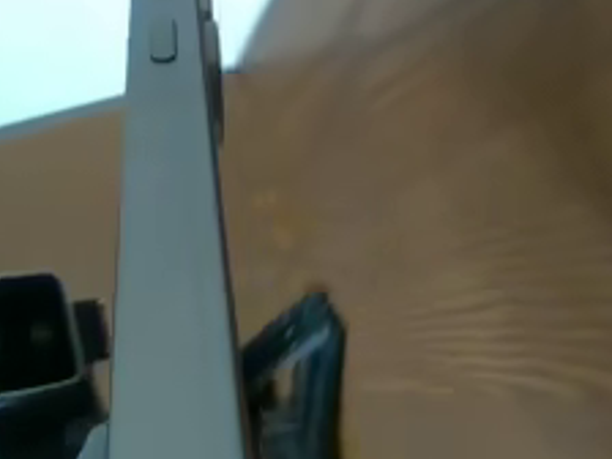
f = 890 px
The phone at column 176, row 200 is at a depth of 0.094 meters.
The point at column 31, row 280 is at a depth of 0.307 meters.
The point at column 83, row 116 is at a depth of 0.905 meters.
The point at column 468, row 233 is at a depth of 0.558 meters.
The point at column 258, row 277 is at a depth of 0.941 meters.
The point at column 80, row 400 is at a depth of 0.304 meters.
